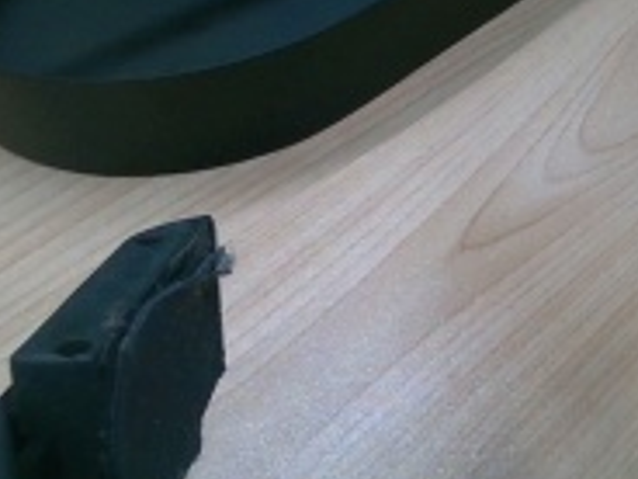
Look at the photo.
What is the range offset of point <15, 251> behind point <143, 366>? Reply in plain English. I'd say 11.0 cm.
From where this photo was taken, how far away is point <535, 130>? Reply in plain English. About 19.5 cm.
Camera-to-point <143, 407> range? Reply in plain English. Somewhere near 7.8 cm.
Which one is more in the foreground, point <88, 248> or point <53, 29>? Reply in plain English. Point <88, 248> sits closer.
